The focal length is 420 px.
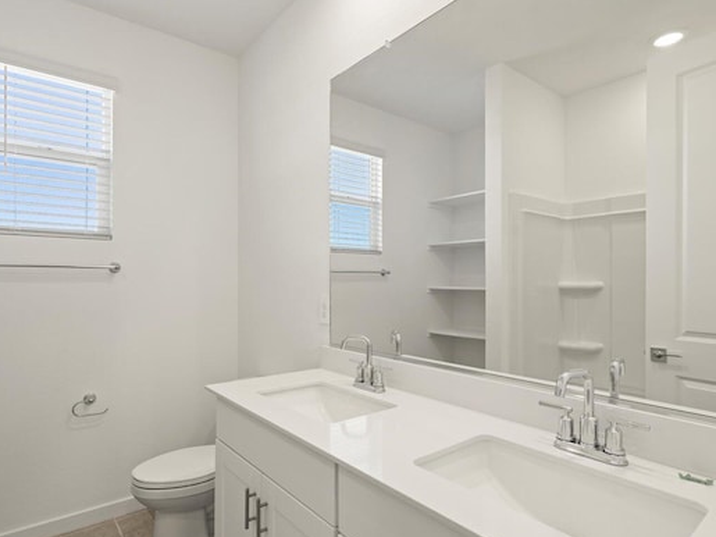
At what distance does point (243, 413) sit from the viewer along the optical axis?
4.54 ft

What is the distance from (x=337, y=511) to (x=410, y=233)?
99cm

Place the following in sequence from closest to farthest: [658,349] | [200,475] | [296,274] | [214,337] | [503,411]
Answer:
[658,349]
[503,411]
[200,475]
[296,274]
[214,337]

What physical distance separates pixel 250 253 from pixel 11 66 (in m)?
1.42

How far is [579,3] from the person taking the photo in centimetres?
116

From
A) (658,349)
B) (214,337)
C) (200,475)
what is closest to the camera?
(658,349)

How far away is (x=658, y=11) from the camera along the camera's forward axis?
1023 millimetres

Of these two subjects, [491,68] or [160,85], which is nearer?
[491,68]

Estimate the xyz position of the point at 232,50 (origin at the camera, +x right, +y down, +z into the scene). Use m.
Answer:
(-0.78, -1.33, 2.63)

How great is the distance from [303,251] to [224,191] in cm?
87

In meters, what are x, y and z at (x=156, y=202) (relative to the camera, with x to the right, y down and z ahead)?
(-1.14, -0.37, 2.35)

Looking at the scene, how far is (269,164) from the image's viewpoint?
7.82 ft

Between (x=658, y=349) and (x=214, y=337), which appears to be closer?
(x=658, y=349)

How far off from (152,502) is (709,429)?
1945 millimetres

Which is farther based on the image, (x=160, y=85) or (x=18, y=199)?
(x=160, y=85)

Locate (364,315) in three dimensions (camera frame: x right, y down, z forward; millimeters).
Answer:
(26, 203, 1808)

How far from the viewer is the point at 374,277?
1791mm

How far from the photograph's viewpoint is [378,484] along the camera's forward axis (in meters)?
0.83

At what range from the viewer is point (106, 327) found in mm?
2167

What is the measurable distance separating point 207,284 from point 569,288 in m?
2.03

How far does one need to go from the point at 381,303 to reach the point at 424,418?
2.02ft

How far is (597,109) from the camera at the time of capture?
3.64 ft

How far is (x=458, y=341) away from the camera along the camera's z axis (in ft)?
4.66
